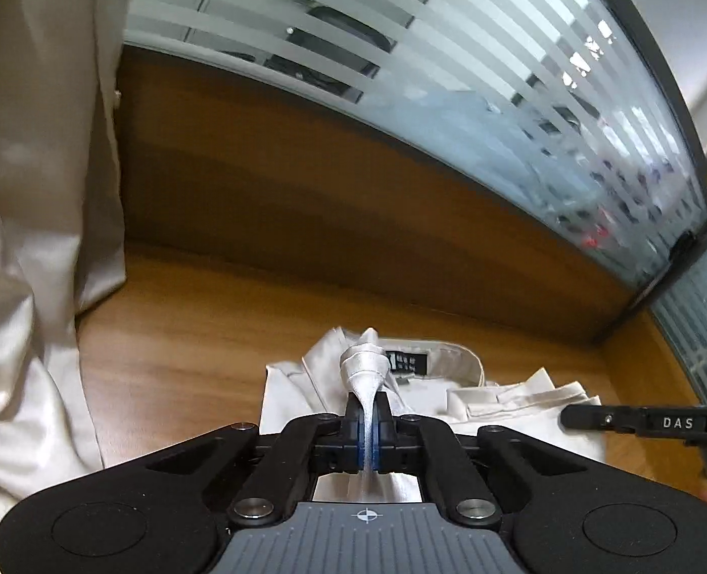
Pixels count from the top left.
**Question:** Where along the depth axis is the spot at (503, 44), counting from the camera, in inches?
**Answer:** 7.3in

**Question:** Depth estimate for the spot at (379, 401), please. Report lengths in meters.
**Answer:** 0.110m

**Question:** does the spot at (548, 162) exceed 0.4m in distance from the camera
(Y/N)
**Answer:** N

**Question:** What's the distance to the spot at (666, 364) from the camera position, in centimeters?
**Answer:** 38.0cm

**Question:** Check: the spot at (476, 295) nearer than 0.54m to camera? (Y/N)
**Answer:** Y

